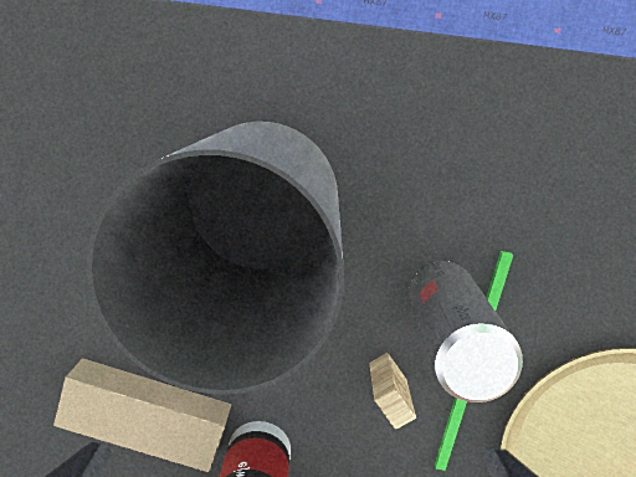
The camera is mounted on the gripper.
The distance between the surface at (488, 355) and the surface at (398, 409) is 117 millimeters.
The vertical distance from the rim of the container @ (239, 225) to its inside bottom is 192 millimeters.
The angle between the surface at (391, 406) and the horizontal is 0 degrees.
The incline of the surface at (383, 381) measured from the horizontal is 90 degrees.
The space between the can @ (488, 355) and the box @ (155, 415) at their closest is 180 millimeters.
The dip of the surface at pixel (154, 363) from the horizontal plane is 89 degrees.
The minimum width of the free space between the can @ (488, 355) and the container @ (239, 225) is 77 millimeters.
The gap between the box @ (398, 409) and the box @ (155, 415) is 126 millimeters.
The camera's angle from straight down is 15 degrees.
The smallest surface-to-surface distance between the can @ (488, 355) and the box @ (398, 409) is 43 millimeters.
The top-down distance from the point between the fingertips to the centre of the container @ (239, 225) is 47 millimeters.
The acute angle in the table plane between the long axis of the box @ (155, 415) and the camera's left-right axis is 19 degrees.
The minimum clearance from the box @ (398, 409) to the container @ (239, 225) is 107 millimeters.
